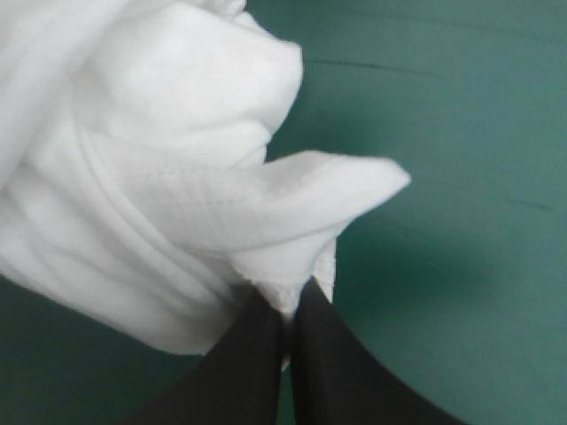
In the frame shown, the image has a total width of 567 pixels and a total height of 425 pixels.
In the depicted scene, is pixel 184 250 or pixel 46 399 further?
pixel 46 399

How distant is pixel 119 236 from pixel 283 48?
0.062 meters

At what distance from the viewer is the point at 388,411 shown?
62mm

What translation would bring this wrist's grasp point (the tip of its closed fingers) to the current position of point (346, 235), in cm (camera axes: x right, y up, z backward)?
(1.7, 1.9, -0.4)

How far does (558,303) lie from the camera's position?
0.406ft

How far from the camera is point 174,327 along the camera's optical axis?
11.9 cm

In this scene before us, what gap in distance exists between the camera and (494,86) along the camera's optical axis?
11.6 cm

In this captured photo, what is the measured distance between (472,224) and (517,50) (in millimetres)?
47

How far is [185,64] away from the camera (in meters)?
0.105

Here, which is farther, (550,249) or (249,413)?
(550,249)

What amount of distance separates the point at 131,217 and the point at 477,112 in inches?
3.67

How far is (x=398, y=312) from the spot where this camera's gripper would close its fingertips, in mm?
33

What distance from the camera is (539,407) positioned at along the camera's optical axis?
128 mm

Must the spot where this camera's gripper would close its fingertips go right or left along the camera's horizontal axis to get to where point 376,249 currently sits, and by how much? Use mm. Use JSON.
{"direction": "right", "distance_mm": 26}

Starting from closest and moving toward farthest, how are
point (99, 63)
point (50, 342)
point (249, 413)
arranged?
point (249, 413), point (99, 63), point (50, 342)

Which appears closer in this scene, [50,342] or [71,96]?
[71,96]

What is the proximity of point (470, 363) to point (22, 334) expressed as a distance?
138mm

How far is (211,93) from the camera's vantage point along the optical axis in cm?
10.7

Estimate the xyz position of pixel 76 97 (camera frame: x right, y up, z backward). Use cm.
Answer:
(-4.9, 2.3, -10.5)

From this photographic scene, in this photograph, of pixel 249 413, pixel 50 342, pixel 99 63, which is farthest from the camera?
pixel 50 342

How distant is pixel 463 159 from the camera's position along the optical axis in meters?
0.120

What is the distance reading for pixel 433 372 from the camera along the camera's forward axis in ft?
0.425

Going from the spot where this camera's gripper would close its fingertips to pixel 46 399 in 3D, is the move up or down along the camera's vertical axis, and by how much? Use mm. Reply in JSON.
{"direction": "down", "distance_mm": 35}

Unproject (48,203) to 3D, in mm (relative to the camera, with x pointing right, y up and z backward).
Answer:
(-56, -3, -106)

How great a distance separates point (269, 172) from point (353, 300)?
0.164 feet

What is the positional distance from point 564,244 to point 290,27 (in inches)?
3.79

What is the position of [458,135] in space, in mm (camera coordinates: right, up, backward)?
(48, 15, -119)
